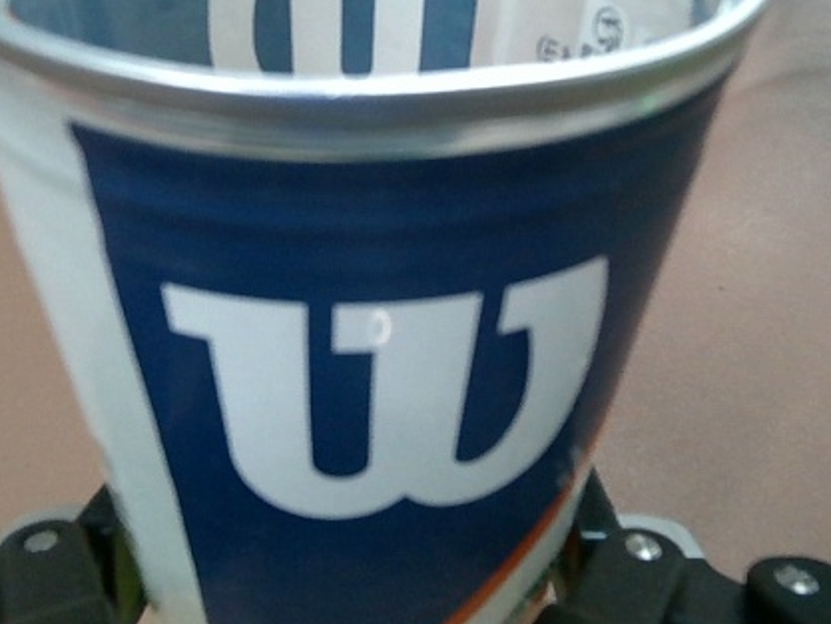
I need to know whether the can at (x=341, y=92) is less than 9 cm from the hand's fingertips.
no

